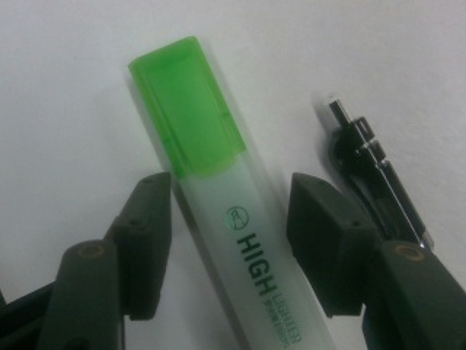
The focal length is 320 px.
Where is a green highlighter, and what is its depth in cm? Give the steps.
Location: (270, 295)
Endpoints: (195, 220), (263, 191)
Size in pixels = √((263 - 195)² + (220 - 191)²) = 74 px
Physical size ≈ 2.4 cm
Distance from the camera = focal length × physical size / size in pixels = 320 × 2.4 / 74 = 10.4 cm
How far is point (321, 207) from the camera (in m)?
0.076
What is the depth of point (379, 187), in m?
0.105
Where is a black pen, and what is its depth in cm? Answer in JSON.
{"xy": [357, 156], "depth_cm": 10.5}
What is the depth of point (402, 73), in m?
0.114
